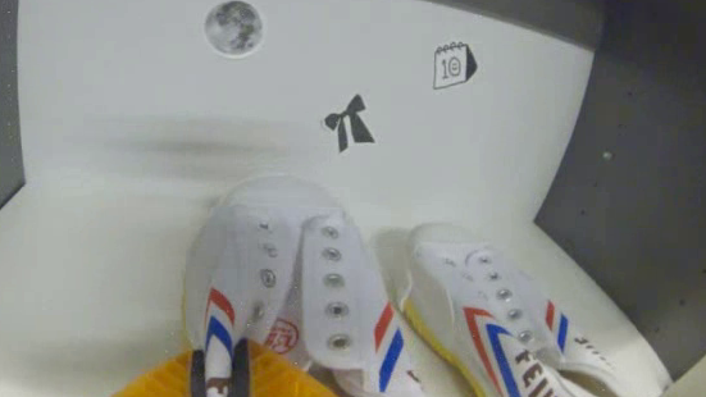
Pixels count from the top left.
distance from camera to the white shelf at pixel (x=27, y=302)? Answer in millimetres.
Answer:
Depth: 188 millimetres.
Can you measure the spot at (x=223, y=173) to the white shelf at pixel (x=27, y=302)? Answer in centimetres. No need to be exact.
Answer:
Estimated: 20 centimetres.
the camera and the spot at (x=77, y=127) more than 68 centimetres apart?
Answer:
no
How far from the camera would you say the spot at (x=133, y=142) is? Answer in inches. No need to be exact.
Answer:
I'd say 12 inches.
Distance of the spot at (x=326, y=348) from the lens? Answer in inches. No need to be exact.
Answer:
It's 6 inches away.
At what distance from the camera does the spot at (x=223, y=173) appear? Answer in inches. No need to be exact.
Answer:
Roughly 13 inches.
